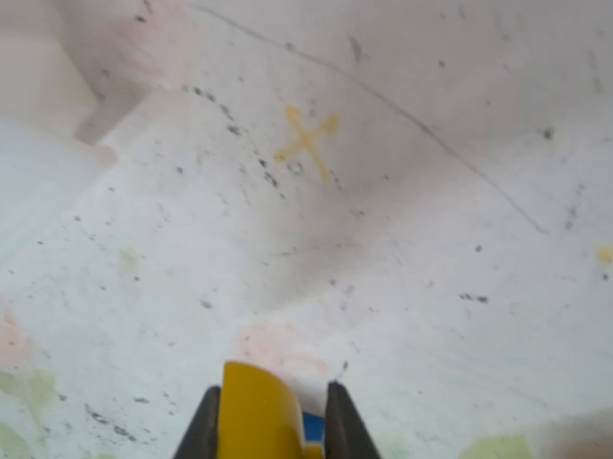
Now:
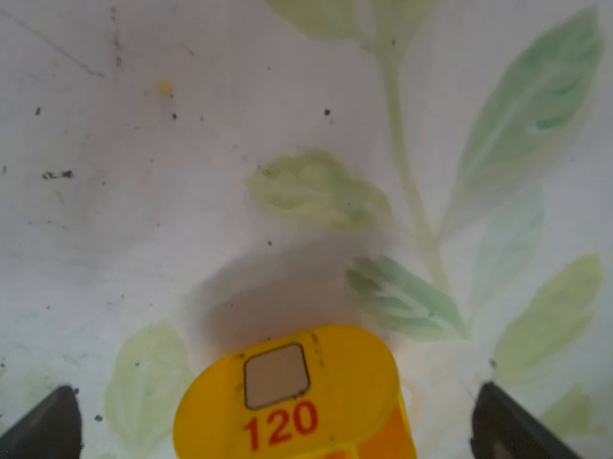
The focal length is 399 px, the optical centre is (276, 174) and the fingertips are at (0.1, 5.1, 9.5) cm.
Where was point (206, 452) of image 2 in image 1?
out of view
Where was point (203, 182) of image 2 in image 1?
[611, 335]
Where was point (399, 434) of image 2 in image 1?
out of view
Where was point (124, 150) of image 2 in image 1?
[544, 293]
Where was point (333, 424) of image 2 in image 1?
out of view
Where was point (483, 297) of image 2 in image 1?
out of view
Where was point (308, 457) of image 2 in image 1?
out of view
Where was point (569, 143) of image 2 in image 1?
out of view
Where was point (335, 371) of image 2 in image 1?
out of view
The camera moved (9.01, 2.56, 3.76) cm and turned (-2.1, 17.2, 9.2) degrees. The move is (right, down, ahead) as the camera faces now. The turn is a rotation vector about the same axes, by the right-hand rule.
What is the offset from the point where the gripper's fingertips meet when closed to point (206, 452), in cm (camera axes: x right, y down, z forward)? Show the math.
Same point in image 1: out of view, so can't triangulate
Depth by eye ~ 10.2 cm
Right of the camera ~ -1.8 cm
Down from the camera ~ 6.6 cm
Offset = (right, down, depth) - fingertips = (-1.8, 6.6, 10.2) - (0.1, 5.1, 9.5) = (-1.9, 1.5, 0.7) cm
Between the fingers? maybe
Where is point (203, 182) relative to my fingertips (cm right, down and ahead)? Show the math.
Same point in image 1: (611, 335)
Lens distortion: small
With the camera's turn undone = (611, 335) rotated by (2.1, -17.2, -9.2) degrees = (457, 255)
Parallax in x = 457 - 203 = 254 px
Pixels from centre = 457 - 276 = 181 px
Depth = (focal length * move right - pixels from centre * move ahead) / parallax = (399 * 9.01 - 181 * 3.76) / 254 = (3594.99 - 680.56) / 254 = 2914.43 / 254 = 11.5 cm
Right of the camera = (x - centre x) * depth / focal length = (203 - 276) * 11.5 / 399 = -2.1 cm
Down from the camera = (y - centre y) * depth / focal length = (182 - 174) * 11.5 / 399 = 0.2 cm
Offset = (right, down, depth) - fingertips = (-2.1, 0.2, 11.5) - (0.1, 5.1, 9.5) = (-2.2, -4.9, 2.0) cm
Between the fingers? no
